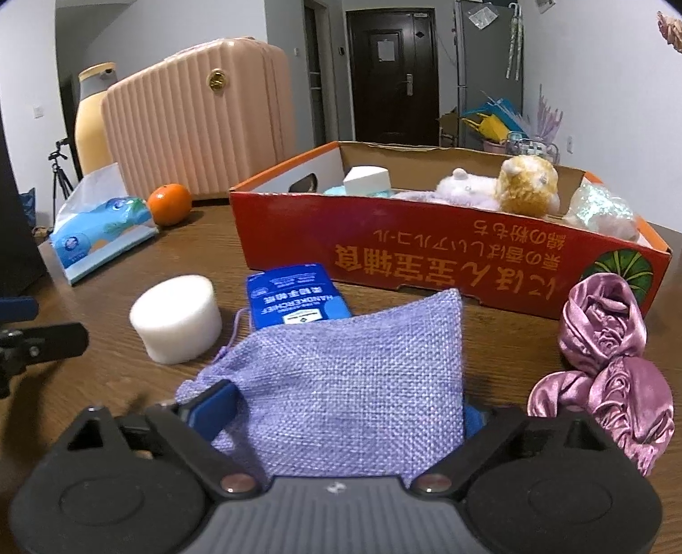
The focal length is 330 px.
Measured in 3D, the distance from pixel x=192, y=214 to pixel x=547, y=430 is 18.5 in.
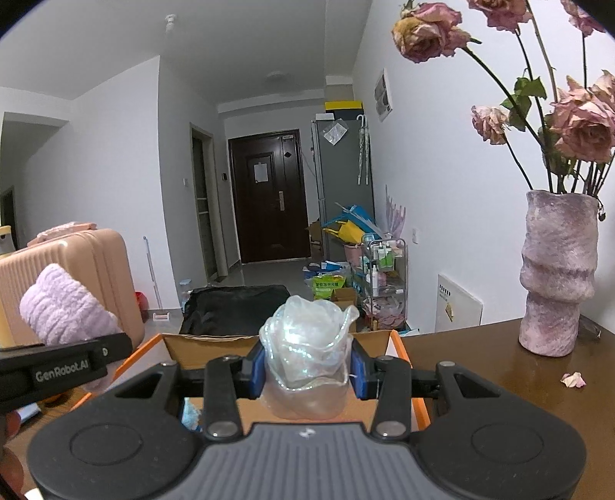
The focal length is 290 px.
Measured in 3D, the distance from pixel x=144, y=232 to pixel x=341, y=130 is 84.9 in.
